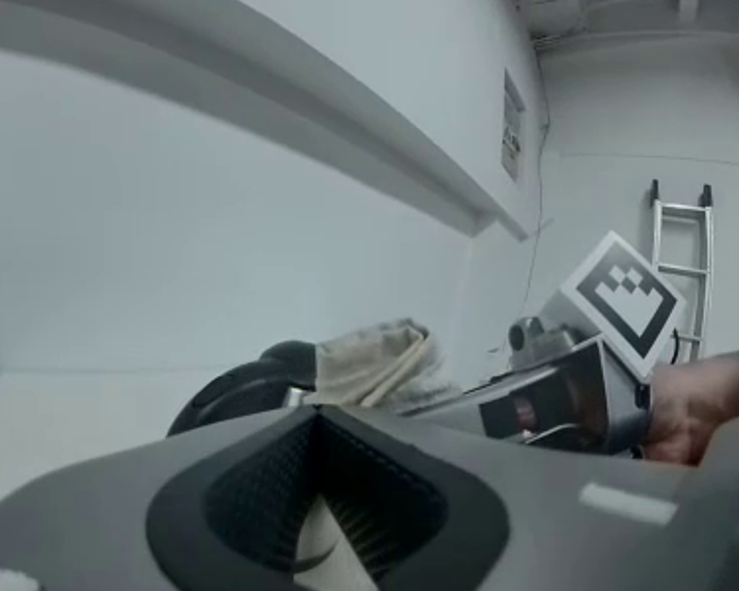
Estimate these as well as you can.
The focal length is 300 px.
How far apart are the cloth located at (375,359) and the spot at pixel (207,121) in real space, point to point? A rough figure will do. Spell it out.
Answer: twenty-three inches
hey which is further back, the cloth located at (375,359) or the spot at pixel (267,4)
Answer: the spot at pixel (267,4)
Please report the distance between the lens and the spot at pixel (493,339). A rough figure will do. Spell it out.
Answer: seventy inches
